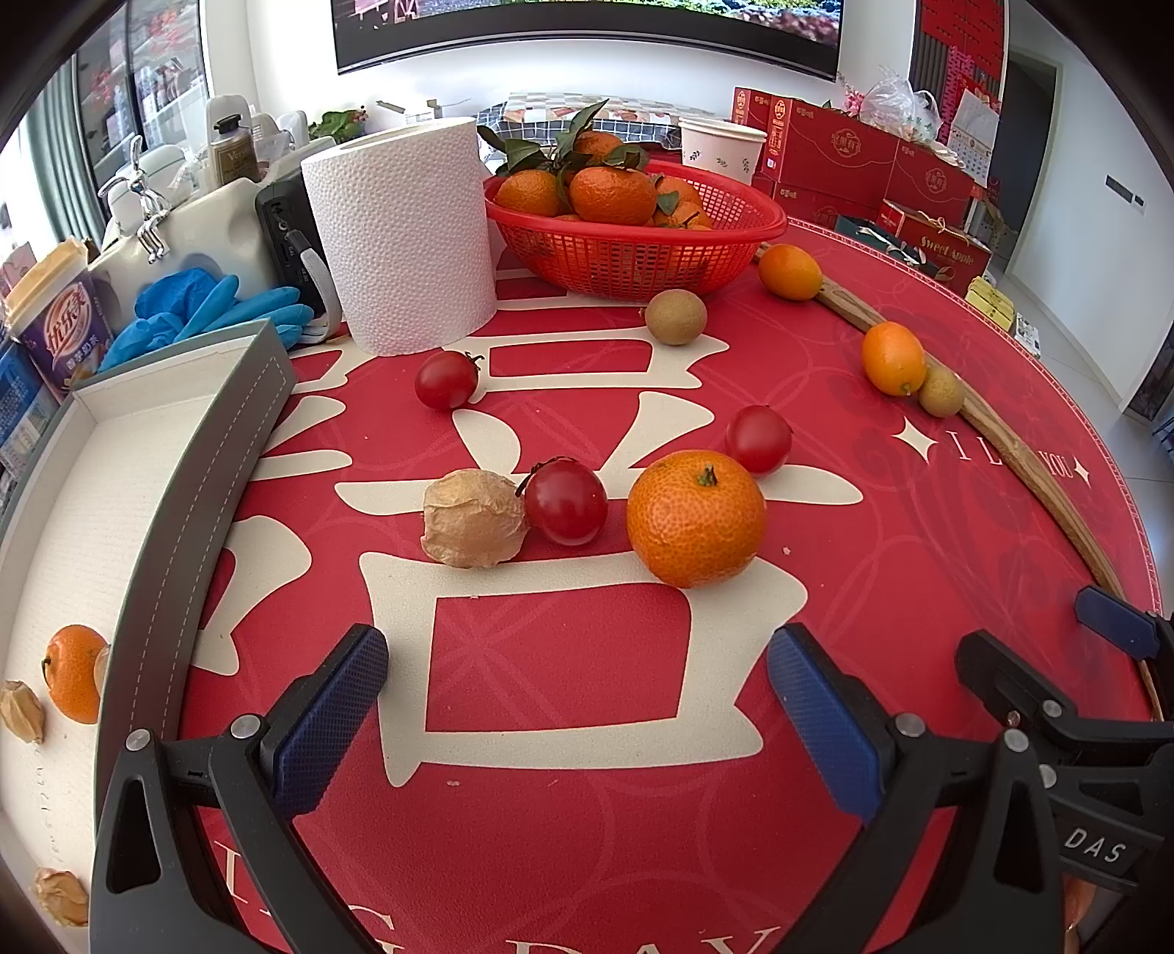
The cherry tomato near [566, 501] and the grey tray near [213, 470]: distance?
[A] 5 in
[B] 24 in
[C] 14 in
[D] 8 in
A
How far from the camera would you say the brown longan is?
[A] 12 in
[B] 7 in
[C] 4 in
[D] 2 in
B
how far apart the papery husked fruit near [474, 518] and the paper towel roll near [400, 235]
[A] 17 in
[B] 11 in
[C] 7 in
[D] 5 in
D
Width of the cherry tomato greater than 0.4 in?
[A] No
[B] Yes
B
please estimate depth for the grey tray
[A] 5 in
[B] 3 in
A
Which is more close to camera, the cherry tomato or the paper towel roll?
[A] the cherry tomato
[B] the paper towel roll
A
